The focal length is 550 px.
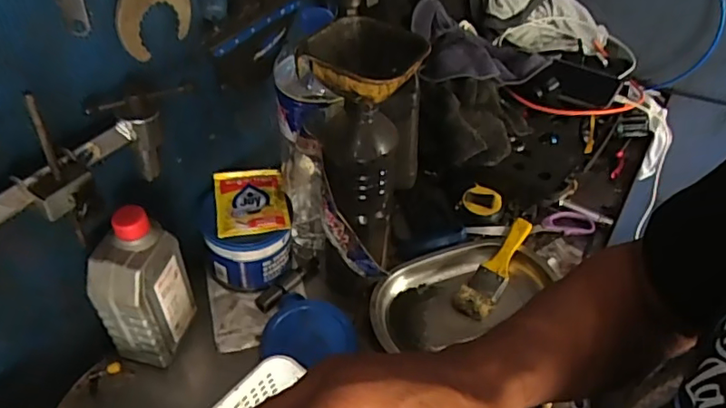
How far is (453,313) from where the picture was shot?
2.118 feet

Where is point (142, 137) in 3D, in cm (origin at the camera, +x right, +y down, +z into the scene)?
(-19.5, -5.9, 49.1)

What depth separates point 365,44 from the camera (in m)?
0.500

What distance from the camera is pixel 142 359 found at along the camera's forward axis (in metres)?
0.582

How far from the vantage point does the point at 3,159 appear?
0.415 meters

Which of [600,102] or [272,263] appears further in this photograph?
[600,102]

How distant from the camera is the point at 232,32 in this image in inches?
20.61

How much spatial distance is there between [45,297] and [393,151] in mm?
350

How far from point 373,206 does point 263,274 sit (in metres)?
0.171

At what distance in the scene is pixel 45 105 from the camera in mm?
434

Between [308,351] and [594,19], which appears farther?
[594,19]

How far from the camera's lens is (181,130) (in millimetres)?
569

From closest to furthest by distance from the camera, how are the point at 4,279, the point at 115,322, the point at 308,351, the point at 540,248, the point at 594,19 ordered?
the point at 4,279 → the point at 115,322 → the point at 308,351 → the point at 540,248 → the point at 594,19

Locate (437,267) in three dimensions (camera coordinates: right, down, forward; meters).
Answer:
(0.093, 0.078, 0.680)

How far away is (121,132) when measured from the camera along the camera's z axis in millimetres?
476

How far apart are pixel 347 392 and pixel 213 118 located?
0.456 m

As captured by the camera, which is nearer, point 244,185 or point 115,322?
point 115,322

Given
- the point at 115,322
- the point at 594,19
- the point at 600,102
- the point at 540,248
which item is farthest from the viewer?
the point at 594,19

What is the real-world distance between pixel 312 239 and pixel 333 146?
0.203m

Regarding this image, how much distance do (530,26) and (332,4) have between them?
409mm

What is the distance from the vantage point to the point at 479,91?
0.782 meters

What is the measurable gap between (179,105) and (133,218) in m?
0.123

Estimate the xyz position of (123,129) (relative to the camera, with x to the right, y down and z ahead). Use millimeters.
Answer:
(-205, -64, 477)
